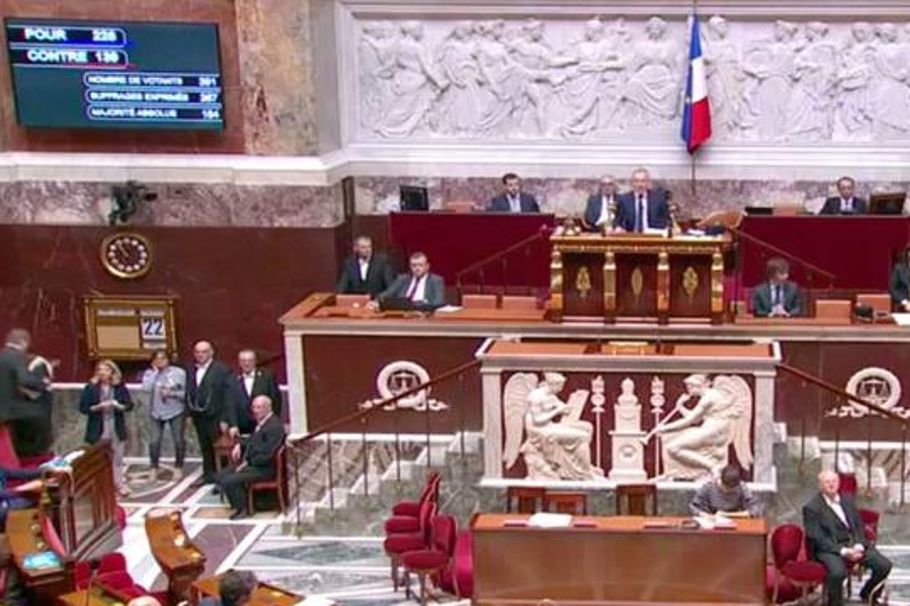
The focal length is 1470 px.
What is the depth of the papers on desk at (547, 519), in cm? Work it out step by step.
Endpoints: (527, 520), (572, 522)
Actual size ≈ 34.3 cm
Size in the image = sqrt((572 - 527)^2 + (522 - 520)^2) = 45 px
Depth = focal length * actual size / size in the image = 1470 * 34.3 / 45 = 1120.5 cm
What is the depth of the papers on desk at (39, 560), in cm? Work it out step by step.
Endpoints: (22, 564), (60, 558)
Actual size ≈ 26.1 cm
Size in the image = sqrt((60 - 22)^2 + (564 - 558)^2) = 38 px
Depth = focal length * actual size / size in the image = 1470 * 26.1 / 38 = 1009.7 cm
